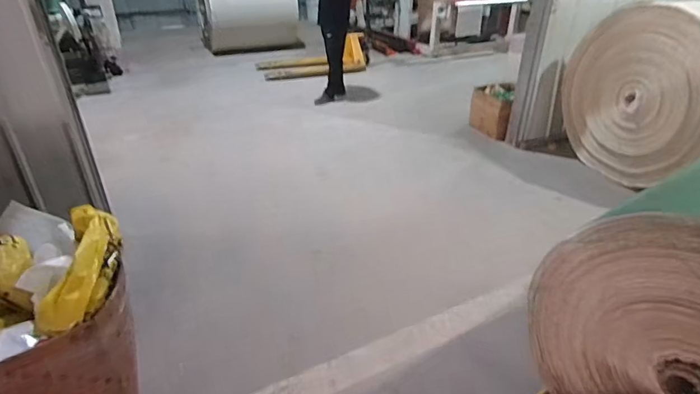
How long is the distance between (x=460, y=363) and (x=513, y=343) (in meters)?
0.256

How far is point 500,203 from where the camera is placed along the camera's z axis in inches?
105.60

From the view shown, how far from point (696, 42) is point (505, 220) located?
4.373ft

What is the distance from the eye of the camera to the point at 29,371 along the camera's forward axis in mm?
1237

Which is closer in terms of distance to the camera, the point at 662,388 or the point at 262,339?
the point at 662,388

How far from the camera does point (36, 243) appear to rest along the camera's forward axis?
144.9 cm

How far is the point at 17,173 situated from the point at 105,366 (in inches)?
46.31

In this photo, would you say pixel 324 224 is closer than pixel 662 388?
No

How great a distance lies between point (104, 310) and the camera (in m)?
1.362

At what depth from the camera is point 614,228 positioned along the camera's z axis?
1142 mm

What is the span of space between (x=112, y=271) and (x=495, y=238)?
1762 millimetres

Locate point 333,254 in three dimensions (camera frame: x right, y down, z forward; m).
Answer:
(-0.082, 0.286, 2.153)

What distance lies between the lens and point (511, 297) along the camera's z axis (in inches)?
77.30

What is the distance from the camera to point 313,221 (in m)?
2.378

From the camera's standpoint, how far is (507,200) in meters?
2.711

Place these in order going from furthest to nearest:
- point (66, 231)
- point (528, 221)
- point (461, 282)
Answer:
1. point (528, 221)
2. point (461, 282)
3. point (66, 231)

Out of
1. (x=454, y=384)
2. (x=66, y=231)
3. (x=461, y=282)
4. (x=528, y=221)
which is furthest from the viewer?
(x=528, y=221)

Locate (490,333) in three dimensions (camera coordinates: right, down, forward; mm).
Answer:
(626, 608, 1918)

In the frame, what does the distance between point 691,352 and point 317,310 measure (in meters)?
1.262

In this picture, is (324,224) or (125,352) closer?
(125,352)

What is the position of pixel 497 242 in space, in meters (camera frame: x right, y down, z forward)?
(0.761, 0.236, 2.234)

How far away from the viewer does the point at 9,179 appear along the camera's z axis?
1.982 meters

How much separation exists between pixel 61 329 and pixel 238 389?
0.690 metres
